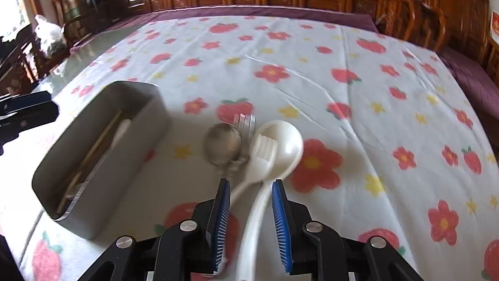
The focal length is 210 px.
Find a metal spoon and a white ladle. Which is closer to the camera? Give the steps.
Metal spoon: at (222, 139), depth ≈ 24.0 cm
White ladle: at (283, 132), depth ≈ 21.6 cm
Compare the depths: 21.6 < 24.0
Closer to the camera: white ladle
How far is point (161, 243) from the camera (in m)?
0.064
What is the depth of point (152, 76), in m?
0.375
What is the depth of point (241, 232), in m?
0.177
